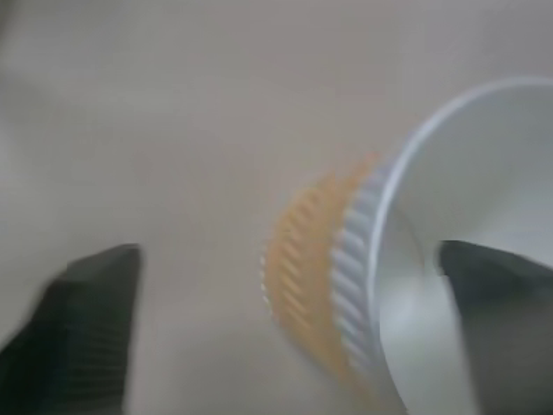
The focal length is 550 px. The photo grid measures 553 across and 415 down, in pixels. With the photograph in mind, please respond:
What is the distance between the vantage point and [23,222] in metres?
0.147

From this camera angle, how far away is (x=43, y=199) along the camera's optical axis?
0.150 metres

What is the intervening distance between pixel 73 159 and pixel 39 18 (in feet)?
0.139

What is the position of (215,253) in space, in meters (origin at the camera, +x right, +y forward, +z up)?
(-0.018, 0.164, -0.014)

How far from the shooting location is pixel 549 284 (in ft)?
0.260

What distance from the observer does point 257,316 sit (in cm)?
16.4

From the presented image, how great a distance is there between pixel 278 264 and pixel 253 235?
0.013m

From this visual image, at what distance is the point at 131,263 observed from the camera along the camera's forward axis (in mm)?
97

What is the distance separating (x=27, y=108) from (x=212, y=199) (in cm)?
5.9

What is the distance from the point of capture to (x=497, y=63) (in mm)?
210

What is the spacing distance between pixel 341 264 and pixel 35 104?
0.102m

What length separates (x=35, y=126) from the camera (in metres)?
0.151

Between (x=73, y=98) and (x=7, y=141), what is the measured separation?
0.022m

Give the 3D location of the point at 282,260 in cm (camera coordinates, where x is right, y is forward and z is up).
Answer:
(0.2, 16.2, -1.6)

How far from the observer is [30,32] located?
153 mm

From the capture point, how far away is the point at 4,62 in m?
0.150

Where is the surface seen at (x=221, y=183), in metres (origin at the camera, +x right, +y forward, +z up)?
(-0.017, 0.167, 0.007)

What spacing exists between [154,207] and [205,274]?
0.081ft

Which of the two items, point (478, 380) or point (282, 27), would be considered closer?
point (478, 380)

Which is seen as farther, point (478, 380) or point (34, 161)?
point (34, 161)

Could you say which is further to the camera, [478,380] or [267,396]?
[267,396]
